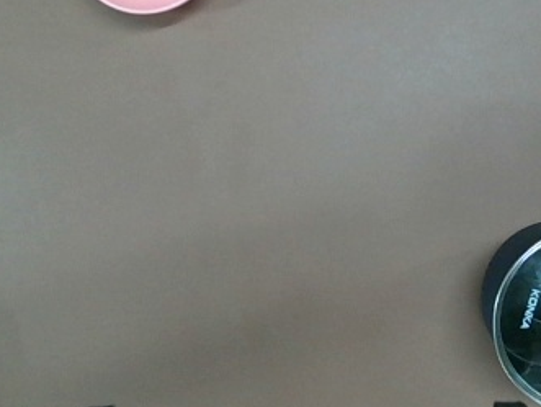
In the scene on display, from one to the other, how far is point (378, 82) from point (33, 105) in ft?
1.12

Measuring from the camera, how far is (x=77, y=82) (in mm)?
646

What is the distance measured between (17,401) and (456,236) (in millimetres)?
481

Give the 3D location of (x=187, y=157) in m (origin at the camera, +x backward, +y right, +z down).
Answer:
(-0.640, -0.080, -0.046)

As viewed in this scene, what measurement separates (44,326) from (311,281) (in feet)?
0.90

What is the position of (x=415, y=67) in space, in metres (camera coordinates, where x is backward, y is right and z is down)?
(-0.602, 0.142, -0.133)

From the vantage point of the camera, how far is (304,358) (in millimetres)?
647

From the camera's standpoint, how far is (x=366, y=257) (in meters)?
0.63

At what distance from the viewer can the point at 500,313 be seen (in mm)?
532

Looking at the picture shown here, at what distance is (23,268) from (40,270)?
1.7 centimetres

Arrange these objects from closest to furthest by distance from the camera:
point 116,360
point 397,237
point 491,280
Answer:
1. point 491,280
2. point 397,237
3. point 116,360

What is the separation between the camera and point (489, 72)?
1.946ft

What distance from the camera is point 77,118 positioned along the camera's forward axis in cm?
65.0

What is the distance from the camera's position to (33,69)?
2.133 feet

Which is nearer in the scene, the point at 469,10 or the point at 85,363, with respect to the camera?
the point at 469,10

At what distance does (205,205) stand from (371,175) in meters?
0.17

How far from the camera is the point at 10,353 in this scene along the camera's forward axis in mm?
685

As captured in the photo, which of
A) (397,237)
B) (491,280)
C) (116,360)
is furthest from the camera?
(116,360)

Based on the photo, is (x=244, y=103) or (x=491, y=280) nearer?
(x=491, y=280)

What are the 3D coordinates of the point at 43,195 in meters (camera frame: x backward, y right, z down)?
(-0.663, -0.224, -0.009)

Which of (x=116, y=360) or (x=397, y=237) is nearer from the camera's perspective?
(x=397, y=237)

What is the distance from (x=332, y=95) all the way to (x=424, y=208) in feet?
0.47

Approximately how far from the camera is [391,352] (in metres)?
0.64
